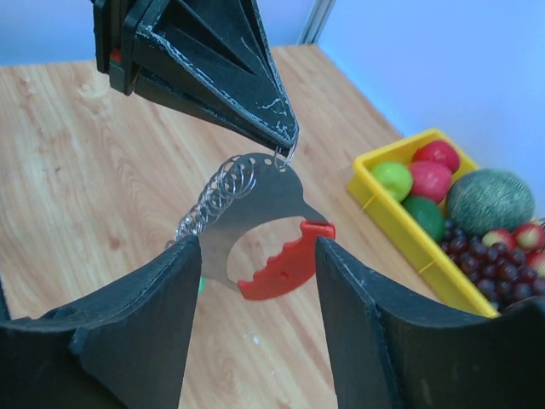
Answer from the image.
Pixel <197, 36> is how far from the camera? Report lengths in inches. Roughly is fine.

Pixel <197, 36> sits about 6 inches away.

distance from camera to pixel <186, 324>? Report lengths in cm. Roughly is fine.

12 centimetres.

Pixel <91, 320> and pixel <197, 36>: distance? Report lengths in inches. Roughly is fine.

It's about 5 inches.

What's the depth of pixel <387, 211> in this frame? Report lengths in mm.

The depth is 545 millimetres.

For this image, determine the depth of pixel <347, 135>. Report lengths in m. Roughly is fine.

Roughly 0.70 metres from the viewpoint.

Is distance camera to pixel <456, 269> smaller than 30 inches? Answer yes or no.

Yes

